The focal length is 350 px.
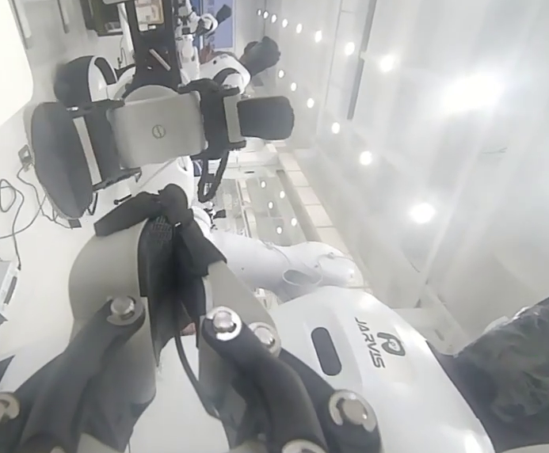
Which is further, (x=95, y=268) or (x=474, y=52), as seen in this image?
(x=474, y=52)

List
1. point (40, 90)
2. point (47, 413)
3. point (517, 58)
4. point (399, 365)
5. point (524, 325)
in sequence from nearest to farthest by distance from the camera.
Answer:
1. point (47, 413)
2. point (399, 365)
3. point (524, 325)
4. point (40, 90)
5. point (517, 58)

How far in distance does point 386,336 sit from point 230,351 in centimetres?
45.4

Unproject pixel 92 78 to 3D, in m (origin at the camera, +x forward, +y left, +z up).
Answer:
(2.008, 1.147, 0.930)

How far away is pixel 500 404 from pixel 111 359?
59.9 centimetres

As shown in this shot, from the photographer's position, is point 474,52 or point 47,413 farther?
point 474,52

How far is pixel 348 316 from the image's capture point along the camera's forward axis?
1.695 ft

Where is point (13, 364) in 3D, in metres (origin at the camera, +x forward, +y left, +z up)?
(0.486, 0.428, -0.229)

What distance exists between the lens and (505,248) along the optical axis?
466.5 cm

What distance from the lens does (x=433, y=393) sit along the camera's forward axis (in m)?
0.484

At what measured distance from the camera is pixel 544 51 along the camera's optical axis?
4217 mm

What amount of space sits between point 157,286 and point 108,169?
0.381ft

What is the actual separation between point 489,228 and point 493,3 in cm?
242.5

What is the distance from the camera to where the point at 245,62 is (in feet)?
8.215

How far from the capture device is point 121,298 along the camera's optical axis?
0.089 meters

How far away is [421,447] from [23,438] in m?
0.475

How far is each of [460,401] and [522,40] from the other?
487.8 centimetres

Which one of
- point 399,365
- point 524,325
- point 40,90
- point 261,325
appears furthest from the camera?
point 40,90

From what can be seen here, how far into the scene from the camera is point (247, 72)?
2.504m

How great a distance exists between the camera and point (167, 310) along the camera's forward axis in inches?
4.57

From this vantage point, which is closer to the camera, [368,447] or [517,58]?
[368,447]

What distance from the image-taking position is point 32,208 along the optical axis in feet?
5.291

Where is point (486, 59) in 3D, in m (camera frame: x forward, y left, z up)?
(4.664, -2.175, 1.819)
